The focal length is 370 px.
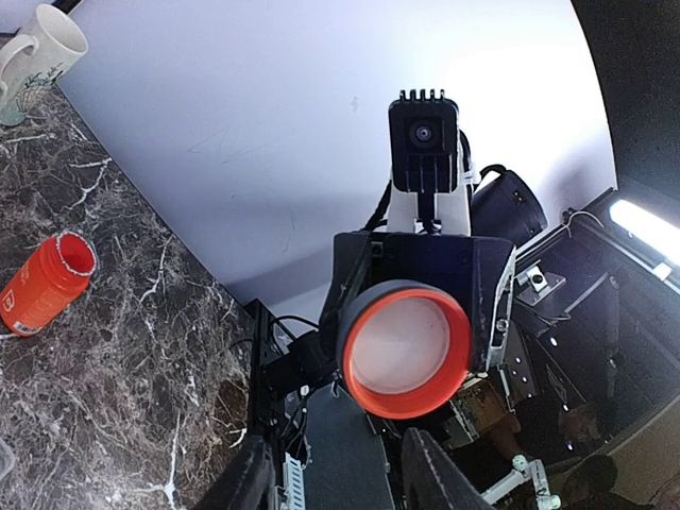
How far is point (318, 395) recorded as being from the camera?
0.751 meters

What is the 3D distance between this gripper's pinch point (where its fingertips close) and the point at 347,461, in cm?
68.8

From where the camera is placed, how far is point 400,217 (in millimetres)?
215

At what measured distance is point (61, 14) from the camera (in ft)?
0.965

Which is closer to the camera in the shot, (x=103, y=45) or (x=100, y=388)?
(x=100, y=388)

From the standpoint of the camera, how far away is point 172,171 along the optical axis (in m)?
0.623

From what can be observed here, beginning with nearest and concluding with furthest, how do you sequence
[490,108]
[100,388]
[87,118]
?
[100,388] < [87,118] < [490,108]

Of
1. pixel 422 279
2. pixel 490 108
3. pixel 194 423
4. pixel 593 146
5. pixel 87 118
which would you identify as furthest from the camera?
pixel 593 146

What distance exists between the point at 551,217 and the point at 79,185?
96.2 cm

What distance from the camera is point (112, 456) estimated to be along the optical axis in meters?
0.259

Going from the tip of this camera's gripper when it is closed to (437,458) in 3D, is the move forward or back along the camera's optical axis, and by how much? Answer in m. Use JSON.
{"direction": "back", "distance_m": 0.019}

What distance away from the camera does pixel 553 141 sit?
68.5 centimetres

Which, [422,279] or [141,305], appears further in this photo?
[141,305]

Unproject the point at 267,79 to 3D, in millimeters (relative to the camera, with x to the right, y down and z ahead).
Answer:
(-110, -307, 576)

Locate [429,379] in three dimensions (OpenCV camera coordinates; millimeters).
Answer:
(39, 49, 137)

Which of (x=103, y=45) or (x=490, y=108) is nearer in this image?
(x=103, y=45)

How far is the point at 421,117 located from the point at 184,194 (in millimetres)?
579

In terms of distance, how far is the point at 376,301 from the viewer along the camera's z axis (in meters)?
0.123

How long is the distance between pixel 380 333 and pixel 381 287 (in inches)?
0.70

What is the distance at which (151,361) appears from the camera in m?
0.387

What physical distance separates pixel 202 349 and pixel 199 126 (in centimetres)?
38.2

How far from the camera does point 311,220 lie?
70.7 centimetres

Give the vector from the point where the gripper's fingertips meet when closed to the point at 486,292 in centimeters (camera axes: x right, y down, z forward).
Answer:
(5.9, -4.0, 4.3)

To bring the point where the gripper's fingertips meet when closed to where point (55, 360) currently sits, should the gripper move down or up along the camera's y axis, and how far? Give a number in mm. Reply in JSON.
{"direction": "down", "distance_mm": 43}

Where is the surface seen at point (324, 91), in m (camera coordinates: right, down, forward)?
(-0.011, -0.289, 0.598)

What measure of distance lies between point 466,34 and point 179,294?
2.236ft

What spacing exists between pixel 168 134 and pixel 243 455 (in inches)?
25.26
